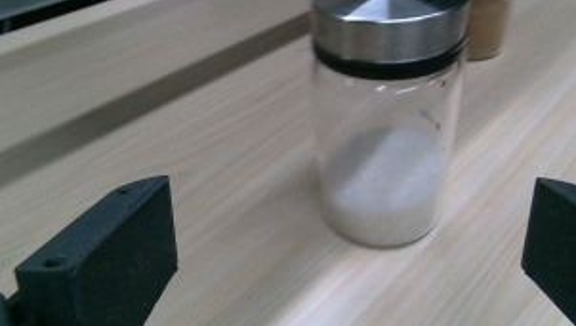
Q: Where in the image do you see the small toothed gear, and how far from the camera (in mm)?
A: not in frame
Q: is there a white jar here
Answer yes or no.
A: yes
